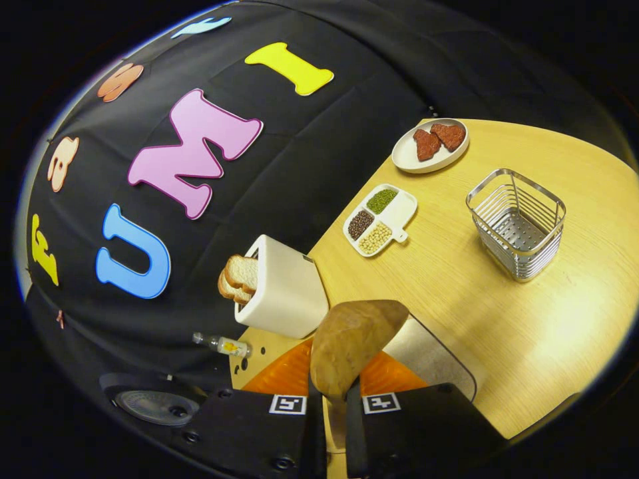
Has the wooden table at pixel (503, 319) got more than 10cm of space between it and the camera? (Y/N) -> Y
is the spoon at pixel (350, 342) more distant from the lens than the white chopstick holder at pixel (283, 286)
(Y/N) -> N
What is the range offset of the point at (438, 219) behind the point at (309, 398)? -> 26.7cm
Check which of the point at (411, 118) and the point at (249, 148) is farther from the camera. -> the point at (411, 118)
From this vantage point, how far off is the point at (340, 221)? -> 57.1cm
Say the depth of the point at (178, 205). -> 50.8cm
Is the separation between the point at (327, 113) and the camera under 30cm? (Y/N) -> N
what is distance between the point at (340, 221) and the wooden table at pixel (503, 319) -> 46.6cm
